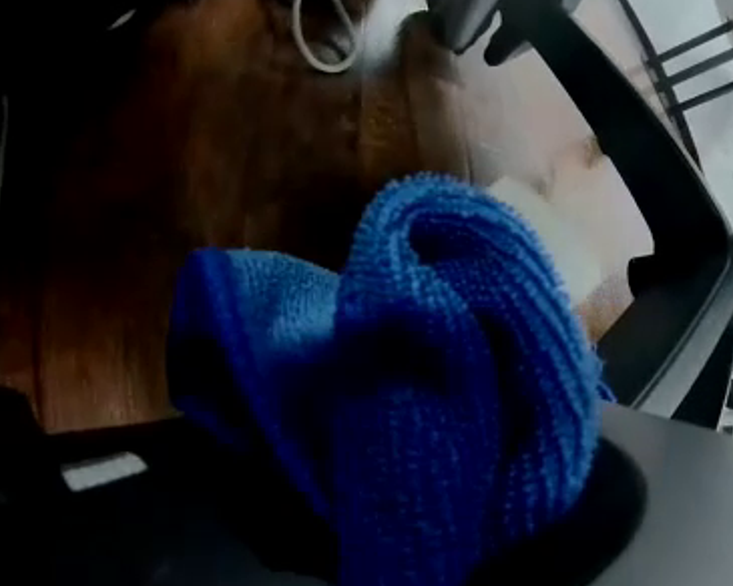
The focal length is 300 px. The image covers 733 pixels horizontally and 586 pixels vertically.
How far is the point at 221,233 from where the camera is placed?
0.488ft

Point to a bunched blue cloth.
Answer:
(422, 366)

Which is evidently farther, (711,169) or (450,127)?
(711,169)

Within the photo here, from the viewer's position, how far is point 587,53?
0.132 meters

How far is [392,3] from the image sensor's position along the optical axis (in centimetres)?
20.1

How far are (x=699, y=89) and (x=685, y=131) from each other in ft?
1.107

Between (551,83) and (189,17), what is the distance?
17.92 inches

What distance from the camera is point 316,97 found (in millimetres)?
171

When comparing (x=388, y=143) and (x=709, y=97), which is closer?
(x=388, y=143)

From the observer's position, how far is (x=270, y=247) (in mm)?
159

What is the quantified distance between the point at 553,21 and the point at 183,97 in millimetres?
255

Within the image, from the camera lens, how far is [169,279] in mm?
138

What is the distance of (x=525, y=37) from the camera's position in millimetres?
162

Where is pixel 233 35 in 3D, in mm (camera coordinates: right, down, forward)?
(-94, -154, 147)

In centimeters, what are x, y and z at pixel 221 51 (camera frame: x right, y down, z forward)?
(-9.7, -13.8, 14.5)

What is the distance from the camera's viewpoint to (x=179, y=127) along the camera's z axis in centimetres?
13.9

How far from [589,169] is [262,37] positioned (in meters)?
0.437

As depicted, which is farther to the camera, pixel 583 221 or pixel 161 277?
pixel 583 221
